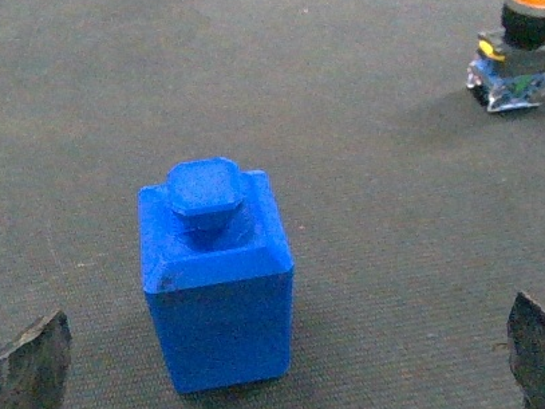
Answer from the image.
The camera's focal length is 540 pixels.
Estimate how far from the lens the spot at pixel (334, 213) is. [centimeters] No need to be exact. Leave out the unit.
27
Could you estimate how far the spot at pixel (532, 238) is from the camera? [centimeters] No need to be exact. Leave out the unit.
26
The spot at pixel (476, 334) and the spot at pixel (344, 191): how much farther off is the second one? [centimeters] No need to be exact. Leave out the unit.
6
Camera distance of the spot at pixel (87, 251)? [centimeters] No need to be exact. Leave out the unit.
26
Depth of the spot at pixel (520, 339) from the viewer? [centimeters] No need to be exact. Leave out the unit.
10
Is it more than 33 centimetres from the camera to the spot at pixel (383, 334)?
No.
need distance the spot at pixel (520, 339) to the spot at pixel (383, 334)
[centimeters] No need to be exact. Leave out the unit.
13
